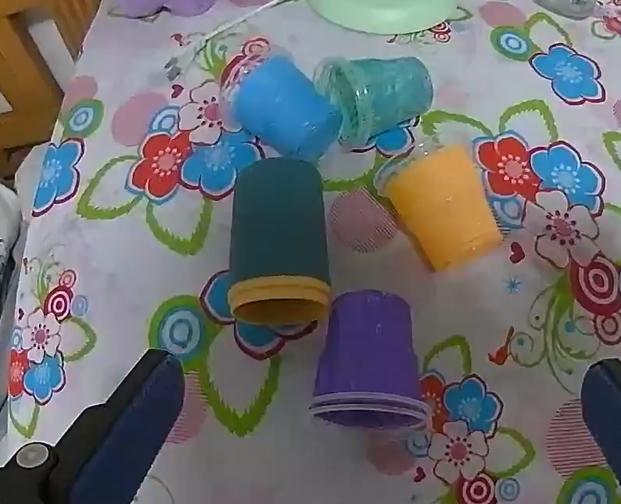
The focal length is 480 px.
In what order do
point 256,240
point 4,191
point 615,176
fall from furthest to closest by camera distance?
point 4,191, point 615,176, point 256,240

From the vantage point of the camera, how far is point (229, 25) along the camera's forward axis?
0.478 metres

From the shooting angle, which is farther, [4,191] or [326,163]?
[4,191]

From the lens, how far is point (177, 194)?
1.283 ft

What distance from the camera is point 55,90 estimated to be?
673mm

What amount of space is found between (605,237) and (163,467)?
388mm

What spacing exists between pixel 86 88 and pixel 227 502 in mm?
419

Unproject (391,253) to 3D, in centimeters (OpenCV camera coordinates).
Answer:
(6.0, 0.1, 35.7)

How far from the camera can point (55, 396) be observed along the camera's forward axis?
32.5 centimetres

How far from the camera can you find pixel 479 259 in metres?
0.349

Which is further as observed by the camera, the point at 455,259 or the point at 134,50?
the point at 134,50

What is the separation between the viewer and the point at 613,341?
0.311 m

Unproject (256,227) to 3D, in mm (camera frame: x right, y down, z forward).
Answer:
(-36, -15, 314)

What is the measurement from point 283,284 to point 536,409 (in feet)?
0.642

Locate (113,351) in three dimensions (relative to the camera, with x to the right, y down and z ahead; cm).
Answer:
(-15.0, 7.6, 33.9)

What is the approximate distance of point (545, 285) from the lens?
0.335 meters

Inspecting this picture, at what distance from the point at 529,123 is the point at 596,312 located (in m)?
0.187

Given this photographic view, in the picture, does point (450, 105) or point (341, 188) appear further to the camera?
point (450, 105)

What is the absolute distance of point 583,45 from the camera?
445 mm

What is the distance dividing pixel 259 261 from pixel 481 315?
0.163 meters

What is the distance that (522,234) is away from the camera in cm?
35.3

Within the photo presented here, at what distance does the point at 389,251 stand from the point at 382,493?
176mm

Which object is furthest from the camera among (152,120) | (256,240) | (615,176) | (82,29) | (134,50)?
(82,29)
